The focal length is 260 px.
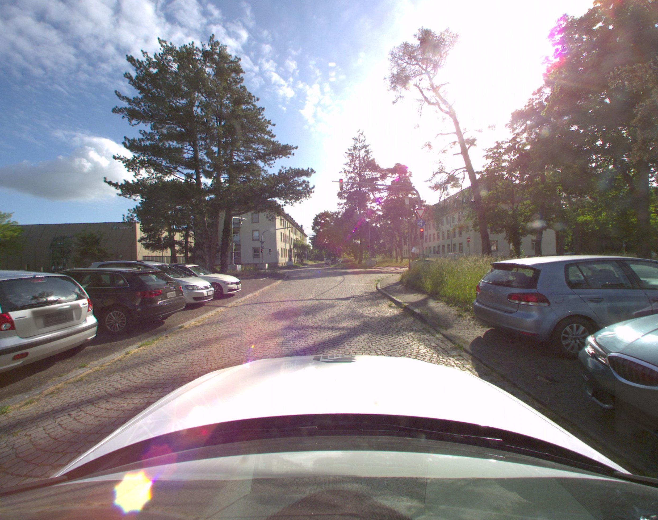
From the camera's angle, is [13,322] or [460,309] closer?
[13,322]

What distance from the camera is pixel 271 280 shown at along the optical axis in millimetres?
19799

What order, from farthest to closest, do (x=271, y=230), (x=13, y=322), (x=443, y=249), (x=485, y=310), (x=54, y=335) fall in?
(x=443, y=249)
(x=271, y=230)
(x=485, y=310)
(x=54, y=335)
(x=13, y=322)

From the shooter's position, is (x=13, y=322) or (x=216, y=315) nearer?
(x=13, y=322)

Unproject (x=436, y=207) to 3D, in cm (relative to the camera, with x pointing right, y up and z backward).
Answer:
(913, 443, -2186)

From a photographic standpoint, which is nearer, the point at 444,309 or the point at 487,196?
the point at 444,309

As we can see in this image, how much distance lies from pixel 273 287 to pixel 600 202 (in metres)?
22.5

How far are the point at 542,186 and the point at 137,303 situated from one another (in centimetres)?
2548

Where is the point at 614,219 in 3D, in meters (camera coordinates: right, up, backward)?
(19.41, 2.75, -17.40)

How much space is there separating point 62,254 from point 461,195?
7206cm

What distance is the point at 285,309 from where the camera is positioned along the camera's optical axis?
26.2 ft

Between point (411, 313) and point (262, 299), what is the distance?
19.3 ft

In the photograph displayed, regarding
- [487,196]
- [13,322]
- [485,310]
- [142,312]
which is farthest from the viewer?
[487,196]

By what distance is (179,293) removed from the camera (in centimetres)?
684

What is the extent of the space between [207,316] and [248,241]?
152 feet

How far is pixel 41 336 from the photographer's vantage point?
3.53 metres

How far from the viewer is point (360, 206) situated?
4542cm

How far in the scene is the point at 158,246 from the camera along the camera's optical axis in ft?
140

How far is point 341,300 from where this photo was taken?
9.53 m

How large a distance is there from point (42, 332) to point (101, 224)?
212ft

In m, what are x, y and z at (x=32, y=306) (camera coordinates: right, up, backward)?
(-4.22, -0.66, -3.70)

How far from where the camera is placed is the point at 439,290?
9.00 metres

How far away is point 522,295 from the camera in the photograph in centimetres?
409
